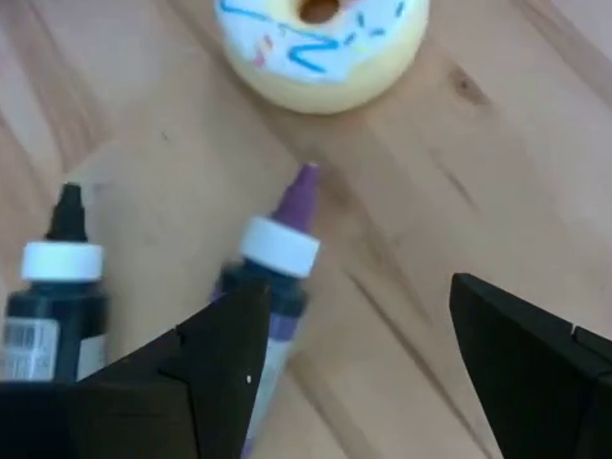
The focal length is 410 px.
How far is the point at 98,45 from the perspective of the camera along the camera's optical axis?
0.200m

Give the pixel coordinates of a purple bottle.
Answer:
(272, 276)

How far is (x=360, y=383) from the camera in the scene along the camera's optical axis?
16.1 cm

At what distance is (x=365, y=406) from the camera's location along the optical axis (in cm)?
16.0

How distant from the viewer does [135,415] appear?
1.79 inches

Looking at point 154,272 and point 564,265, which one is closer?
point 564,265

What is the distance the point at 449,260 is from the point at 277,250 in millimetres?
67

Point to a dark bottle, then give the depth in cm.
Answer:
(49, 300), 15.8 cm

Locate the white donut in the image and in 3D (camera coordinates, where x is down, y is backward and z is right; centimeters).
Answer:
(323, 46), at (-6.4, -14.5, 0.6)

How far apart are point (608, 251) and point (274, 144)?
13.6 centimetres

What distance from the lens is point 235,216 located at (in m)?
0.178

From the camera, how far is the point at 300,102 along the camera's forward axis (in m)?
0.156

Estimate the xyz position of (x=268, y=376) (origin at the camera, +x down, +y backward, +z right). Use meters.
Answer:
(0.050, -0.143, -0.013)

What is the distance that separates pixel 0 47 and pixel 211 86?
0.115 m

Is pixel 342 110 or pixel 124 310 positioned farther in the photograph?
pixel 124 310

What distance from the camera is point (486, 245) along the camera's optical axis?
15.6 cm

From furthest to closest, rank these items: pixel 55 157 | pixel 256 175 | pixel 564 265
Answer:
1. pixel 55 157
2. pixel 256 175
3. pixel 564 265

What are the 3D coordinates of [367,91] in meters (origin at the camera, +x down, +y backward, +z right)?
(-0.051, -0.152, 0.023)

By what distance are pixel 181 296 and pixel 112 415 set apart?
0.143 metres

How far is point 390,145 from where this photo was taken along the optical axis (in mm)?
167
